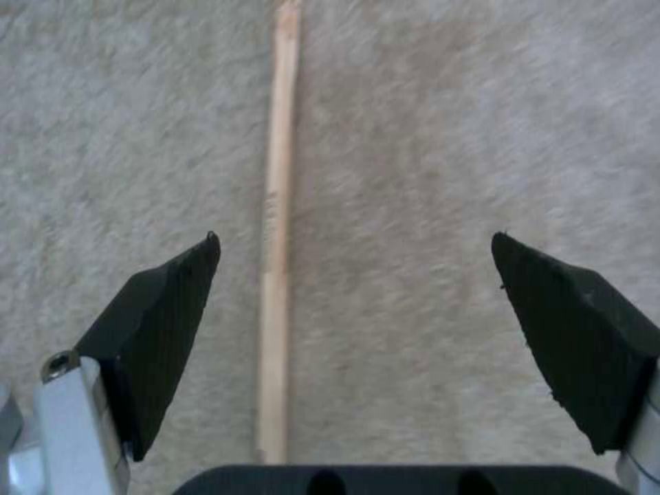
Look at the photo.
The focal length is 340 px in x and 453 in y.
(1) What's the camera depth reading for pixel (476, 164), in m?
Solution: Approx. 0.237m
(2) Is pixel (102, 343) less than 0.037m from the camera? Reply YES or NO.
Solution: NO
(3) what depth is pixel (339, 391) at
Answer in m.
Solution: Approx. 0.209m
